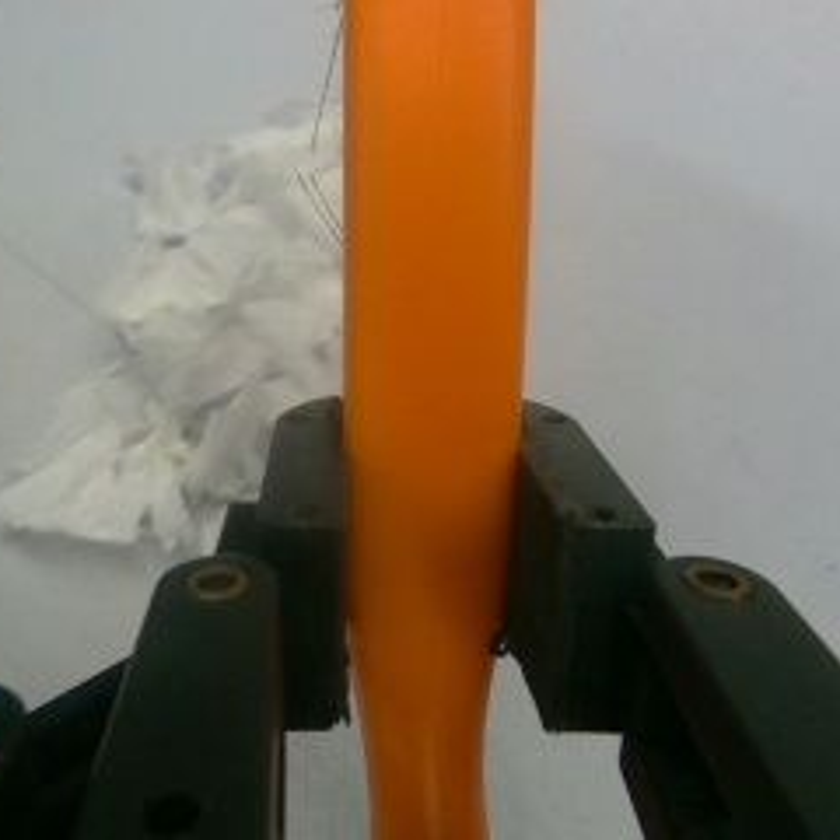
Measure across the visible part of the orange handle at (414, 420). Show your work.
True size ≈ 2.0 cm
Endpoints: (348, 420), (519, 420)
Apparent size = 519 − 348 = 171 px
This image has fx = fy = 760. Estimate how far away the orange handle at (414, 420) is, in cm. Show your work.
Depth = focal length × true size / apparent size = 760 × 2.0 / 171 = 8.9 cm
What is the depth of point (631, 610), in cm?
7.5
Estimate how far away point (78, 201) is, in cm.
27.5
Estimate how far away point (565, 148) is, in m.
0.261
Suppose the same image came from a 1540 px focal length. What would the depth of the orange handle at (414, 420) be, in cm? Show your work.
Depth = focal length × true size / apparent size = 1540 × 2.0 / 171 = 18.0 cm
